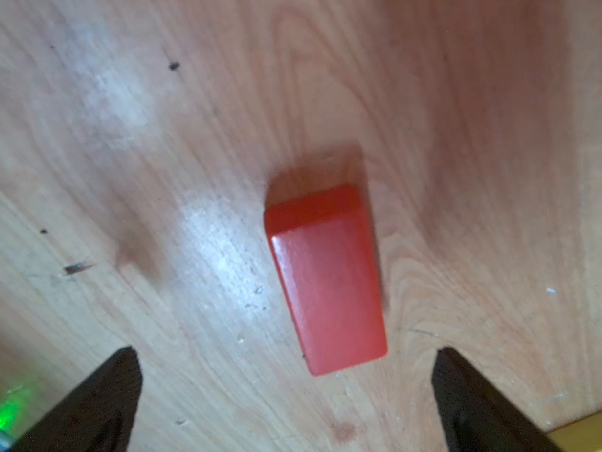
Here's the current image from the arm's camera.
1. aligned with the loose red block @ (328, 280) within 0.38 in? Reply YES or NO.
NO
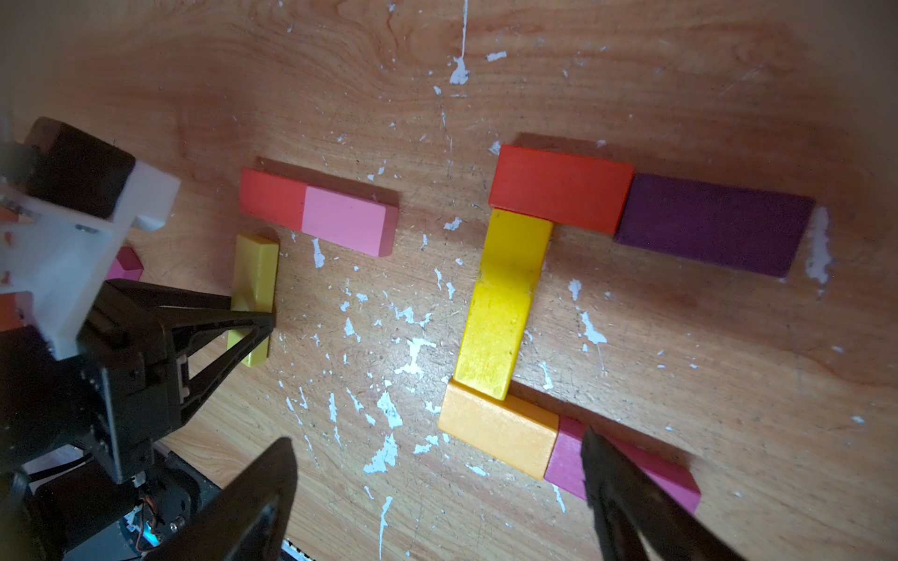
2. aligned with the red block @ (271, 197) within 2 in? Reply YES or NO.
NO
